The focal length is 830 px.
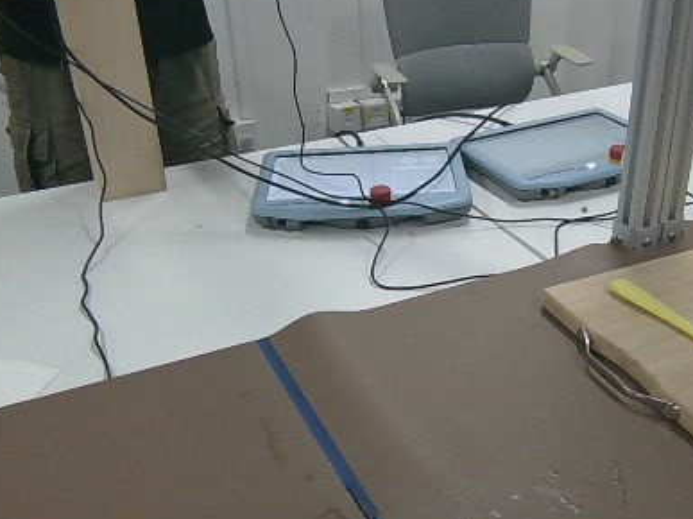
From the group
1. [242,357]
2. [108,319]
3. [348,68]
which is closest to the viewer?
[242,357]

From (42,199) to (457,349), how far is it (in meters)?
0.803

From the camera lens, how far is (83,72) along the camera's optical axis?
115.0cm

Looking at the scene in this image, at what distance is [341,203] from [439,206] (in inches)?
5.11

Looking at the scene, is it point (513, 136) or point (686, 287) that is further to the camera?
point (513, 136)

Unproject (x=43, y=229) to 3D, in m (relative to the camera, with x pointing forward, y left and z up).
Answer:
(1.158, 0.408, 0.039)

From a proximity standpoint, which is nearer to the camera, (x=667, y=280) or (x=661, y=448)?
(x=661, y=448)

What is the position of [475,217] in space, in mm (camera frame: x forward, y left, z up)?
(1123, -175, 57)

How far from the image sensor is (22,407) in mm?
639

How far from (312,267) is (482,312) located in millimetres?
349

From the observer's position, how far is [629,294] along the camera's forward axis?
2.254 feet

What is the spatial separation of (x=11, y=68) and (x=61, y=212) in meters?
0.461

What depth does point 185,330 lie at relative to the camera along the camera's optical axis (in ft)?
2.999

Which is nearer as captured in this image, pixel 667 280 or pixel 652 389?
pixel 652 389

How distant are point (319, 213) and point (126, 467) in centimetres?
57.4

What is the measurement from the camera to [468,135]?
4.306 ft

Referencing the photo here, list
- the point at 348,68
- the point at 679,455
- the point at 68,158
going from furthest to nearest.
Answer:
the point at 348,68 → the point at 68,158 → the point at 679,455

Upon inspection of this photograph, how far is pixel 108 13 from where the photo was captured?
1132 millimetres

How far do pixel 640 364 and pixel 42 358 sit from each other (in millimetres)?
596

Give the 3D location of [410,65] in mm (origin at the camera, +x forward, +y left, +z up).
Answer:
(2318, -180, 539)

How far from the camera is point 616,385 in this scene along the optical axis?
61.0cm

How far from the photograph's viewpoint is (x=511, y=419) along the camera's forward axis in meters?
0.591

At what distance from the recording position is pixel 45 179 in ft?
5.228
